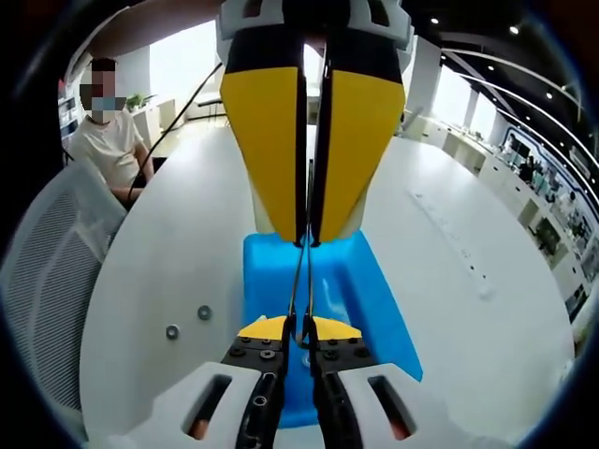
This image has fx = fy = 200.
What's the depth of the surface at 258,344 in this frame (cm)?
Close to 7.4 centimetres.
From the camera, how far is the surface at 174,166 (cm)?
That's 39.3 centimetres.
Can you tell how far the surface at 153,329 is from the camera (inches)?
The depth is 5.6 inches.
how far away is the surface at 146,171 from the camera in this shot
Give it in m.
It's about 0.710 metres away.
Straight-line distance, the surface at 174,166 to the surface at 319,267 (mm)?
~420 millimetres
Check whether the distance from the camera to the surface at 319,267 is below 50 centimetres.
yes
